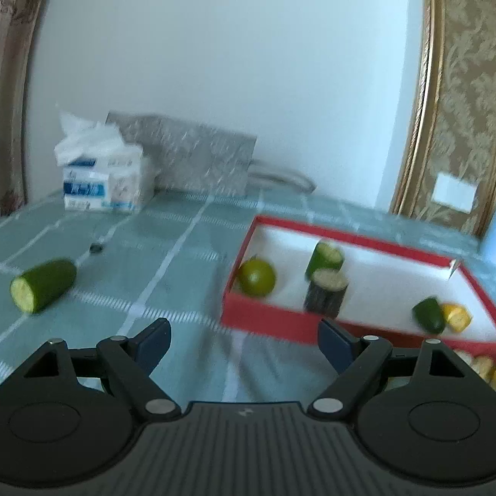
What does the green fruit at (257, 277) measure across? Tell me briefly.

The green fruit at (257, 277): about 33 millimetres.

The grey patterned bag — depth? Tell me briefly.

It's roughly 494 millimetres from the lens.

